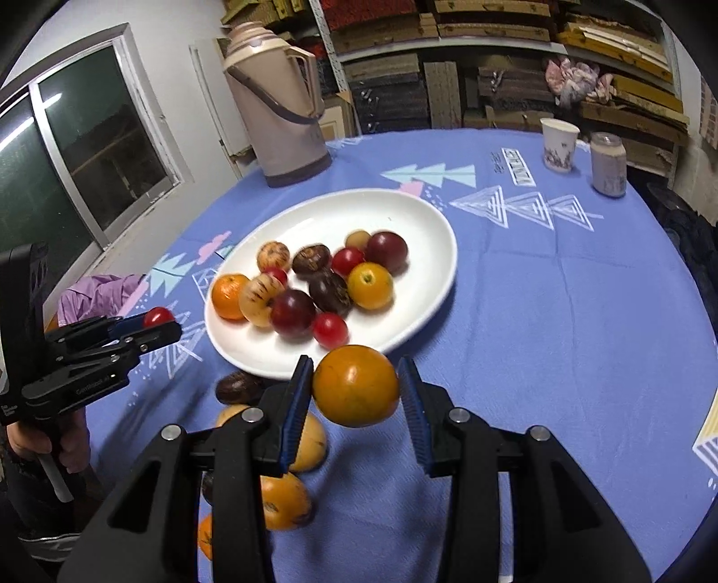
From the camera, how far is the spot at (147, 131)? In camera coordinates, the spot at (147, 131) has a depth of 955 millimetres.
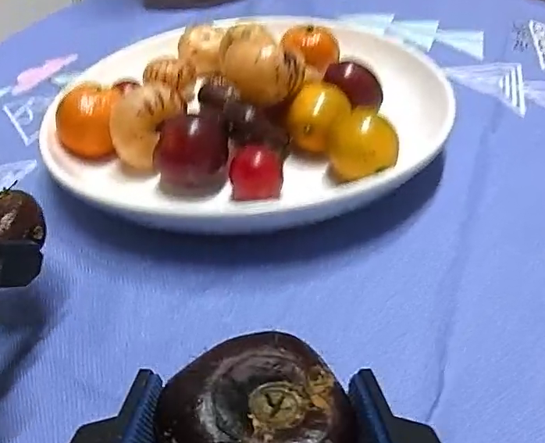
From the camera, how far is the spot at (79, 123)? In camera coordinates, the spot at (79, 123) has a depth of 262 millimetres.
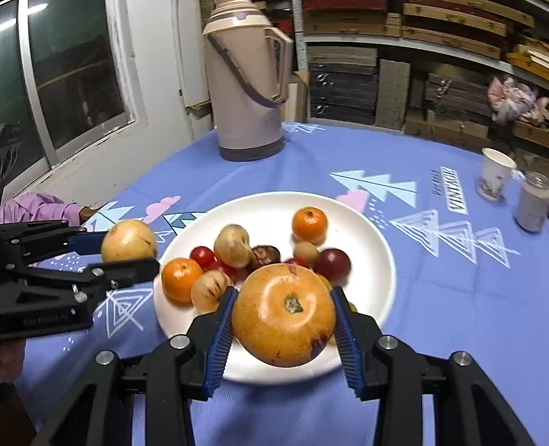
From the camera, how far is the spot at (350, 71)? In camera coordinates, the spot at (350, 71) has a depth of 1187 millimetres.
